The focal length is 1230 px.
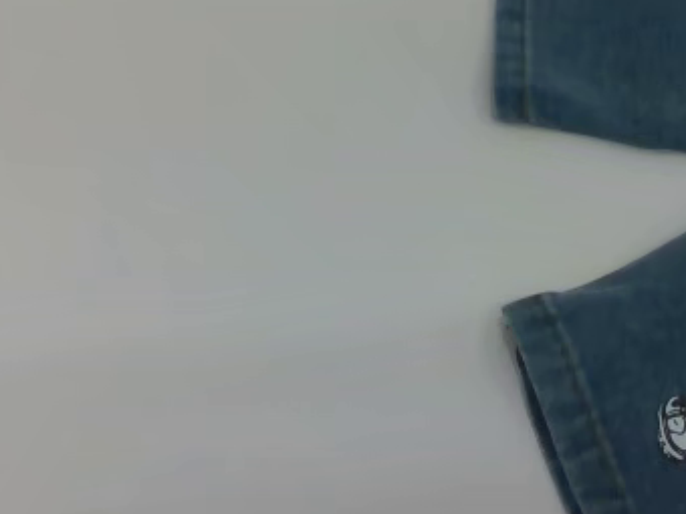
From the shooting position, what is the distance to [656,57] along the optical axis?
561 millimetres

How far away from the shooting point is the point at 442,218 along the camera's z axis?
528mm

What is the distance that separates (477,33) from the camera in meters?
0.590

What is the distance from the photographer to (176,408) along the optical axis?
1.602ft

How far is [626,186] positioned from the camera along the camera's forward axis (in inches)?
20.78

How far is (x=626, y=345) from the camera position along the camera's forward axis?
0.473m

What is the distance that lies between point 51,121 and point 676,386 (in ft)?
1.005

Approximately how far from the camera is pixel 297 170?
0.552 metres

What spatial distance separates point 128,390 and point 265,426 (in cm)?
5.7

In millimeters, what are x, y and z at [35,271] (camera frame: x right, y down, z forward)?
(-127, 6, 534)

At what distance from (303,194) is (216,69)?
0.089 m

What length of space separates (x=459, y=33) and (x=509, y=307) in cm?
16.1

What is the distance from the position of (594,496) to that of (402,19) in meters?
0.265

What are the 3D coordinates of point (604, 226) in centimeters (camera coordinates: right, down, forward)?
(11.1, -1.3, 51.7)

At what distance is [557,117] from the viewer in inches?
21.65

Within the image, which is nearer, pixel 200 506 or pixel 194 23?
pixel 200 506

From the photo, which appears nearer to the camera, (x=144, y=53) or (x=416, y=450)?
(x=416, y=450)

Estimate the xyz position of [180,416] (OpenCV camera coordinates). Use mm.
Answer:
(-62, 62, 486)

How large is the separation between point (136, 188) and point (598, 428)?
23.0 cm

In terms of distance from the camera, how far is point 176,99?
0.584 metres

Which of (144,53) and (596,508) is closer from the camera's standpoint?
(596,508)
